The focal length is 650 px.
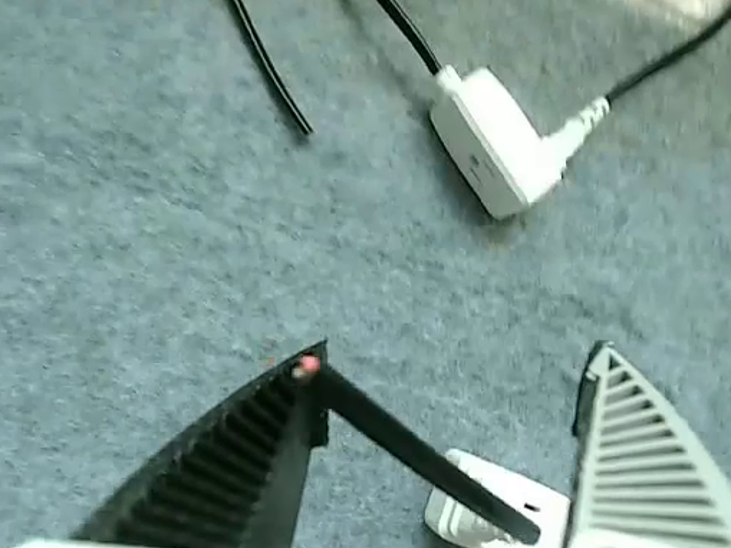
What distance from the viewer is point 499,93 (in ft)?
0.754

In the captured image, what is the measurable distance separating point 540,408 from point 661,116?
132 millimetres

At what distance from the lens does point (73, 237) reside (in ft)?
0.746

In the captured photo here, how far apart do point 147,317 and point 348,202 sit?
0.276 feet

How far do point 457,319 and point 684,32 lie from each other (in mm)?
158

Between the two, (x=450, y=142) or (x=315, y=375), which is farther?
(x=450, y=142)

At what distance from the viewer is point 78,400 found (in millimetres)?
225

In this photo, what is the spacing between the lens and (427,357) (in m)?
0.249

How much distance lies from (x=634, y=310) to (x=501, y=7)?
134mm

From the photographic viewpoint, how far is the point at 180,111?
236mm

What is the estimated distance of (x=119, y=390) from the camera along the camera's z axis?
0.227 metres

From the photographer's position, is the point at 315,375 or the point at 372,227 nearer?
the point at 315,375

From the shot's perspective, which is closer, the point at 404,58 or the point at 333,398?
the point at 333,398

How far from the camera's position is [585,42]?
0.878 feet

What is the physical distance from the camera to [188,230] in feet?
0.770

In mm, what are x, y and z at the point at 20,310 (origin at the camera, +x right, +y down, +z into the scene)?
(-118, 12, 223)

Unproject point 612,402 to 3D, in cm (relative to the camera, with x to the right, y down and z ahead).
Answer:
(4.1, 2.1, 10.8)

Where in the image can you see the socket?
[516,495]
